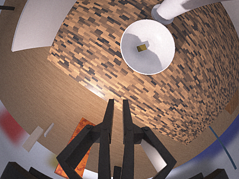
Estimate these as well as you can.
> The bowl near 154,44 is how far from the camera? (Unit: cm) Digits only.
31.2
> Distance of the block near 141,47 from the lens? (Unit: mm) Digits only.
310
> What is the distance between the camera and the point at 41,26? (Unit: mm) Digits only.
297
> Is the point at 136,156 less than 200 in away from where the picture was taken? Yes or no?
yes
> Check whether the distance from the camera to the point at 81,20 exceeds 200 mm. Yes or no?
yes
